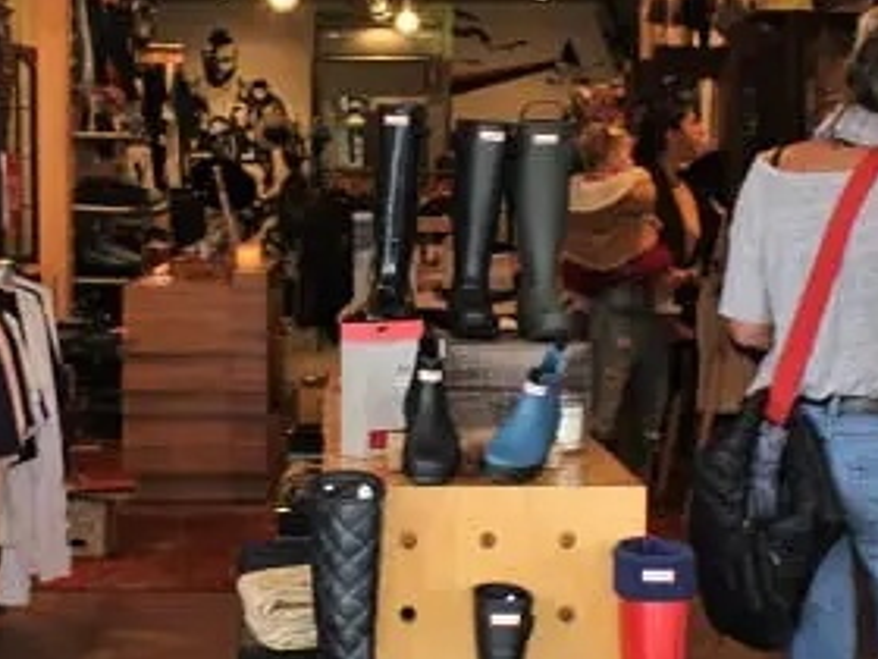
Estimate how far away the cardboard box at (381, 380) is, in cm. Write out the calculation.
Endpoints: (374, 318), (374, 457)
Actual size ≈ 25.9 cm
Apparent size = 457 - 318 = 139 px
Focal length ≈ 2050 px
Depth = focal length * actual size / apparent size = 2050 * 25.9 / 139 = 382.0 cm
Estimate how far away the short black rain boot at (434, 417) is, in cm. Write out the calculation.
Endpoints: (432, 330), (431, 485)
Actual size ≈ 26.3 cm
Apparent size = sqrt((432 - 431)^2 + (485 - 330)^2) = 155 px
Depth = focal length * actual size / apparent size = 2050 * 26.3 / 155 = 347.8 cm
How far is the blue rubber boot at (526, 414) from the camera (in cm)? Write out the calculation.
Endpoints: (564, 346), (486, 476)
Actual size ≈ 25.5 cm
Apparent size = sqrt((564 - 486)^2 + (476 - 346)^2) = 152 px
Depth = focal length * actual size / apparent size = 2050 * 25.5 / 152 = 343.9 cm
